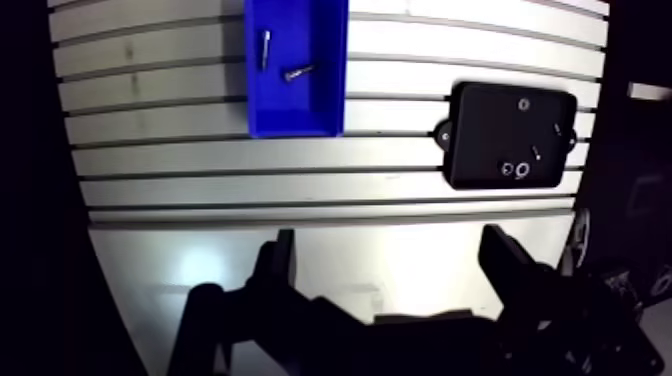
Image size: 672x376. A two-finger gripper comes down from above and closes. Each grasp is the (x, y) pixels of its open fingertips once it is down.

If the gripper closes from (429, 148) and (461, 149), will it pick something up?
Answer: Yes

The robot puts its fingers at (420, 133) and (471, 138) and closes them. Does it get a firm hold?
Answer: Yes

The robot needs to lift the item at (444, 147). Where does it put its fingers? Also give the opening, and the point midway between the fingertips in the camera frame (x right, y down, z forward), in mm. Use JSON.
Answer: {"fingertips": [[509, 197], [517, 167]], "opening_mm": 50, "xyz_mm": [288, -14, 527]}

